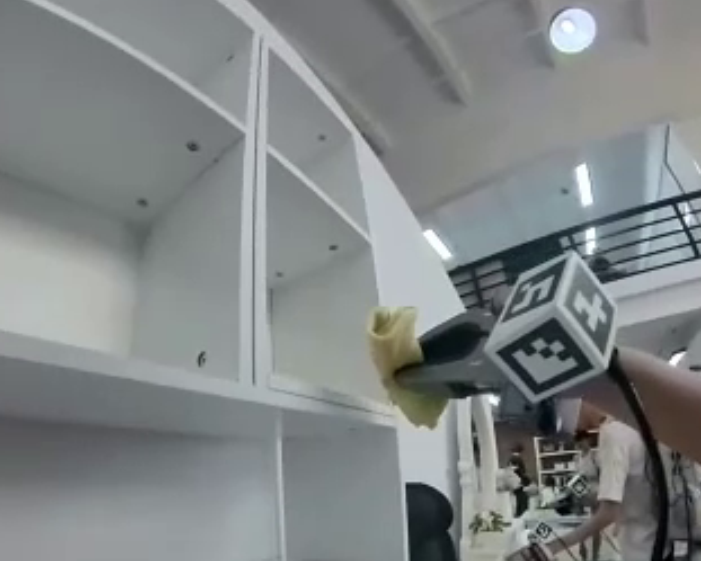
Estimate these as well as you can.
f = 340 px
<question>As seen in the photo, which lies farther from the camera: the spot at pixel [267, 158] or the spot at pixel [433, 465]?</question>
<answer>the spot at pixel [433, 465]</answer>
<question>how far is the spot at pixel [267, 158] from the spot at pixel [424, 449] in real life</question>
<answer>roughly 96.2 cm</answer>
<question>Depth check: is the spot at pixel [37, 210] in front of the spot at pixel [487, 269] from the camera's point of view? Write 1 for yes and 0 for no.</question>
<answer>1</answer>
